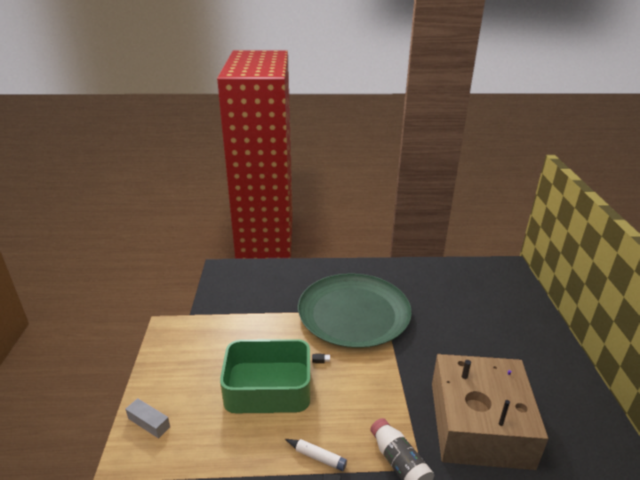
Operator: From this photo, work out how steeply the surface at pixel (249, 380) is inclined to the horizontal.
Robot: Approximately 0 deg
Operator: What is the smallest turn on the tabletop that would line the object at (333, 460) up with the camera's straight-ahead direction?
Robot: Approximately 64 deg
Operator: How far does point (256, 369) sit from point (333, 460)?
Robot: Approximately 23.5 centimetres
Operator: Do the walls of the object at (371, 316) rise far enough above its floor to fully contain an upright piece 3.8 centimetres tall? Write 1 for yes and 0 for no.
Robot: 0
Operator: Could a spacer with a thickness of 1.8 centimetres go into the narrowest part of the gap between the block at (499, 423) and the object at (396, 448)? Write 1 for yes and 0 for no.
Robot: 1
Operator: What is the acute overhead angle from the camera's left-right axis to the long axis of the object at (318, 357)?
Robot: Approximately 0 deg
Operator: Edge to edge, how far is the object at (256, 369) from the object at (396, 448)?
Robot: Approximately 11.4 centimetres
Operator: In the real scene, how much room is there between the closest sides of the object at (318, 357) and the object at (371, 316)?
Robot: Approximately 2.4 centimetres
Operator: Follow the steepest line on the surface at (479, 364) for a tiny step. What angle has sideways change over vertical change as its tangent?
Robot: Approximately 90 deg
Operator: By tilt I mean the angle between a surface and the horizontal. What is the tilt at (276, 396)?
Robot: Approximately 90 deg
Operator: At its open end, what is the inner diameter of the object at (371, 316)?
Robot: Approximately 22.9 centimetres
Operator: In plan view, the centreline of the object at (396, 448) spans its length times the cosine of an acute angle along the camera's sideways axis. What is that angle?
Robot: Approximately 61 deg
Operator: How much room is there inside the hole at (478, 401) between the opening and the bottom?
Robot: Approximately 2.0 centimetres
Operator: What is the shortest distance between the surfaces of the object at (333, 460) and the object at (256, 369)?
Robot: Approximately 5.6 centimetres
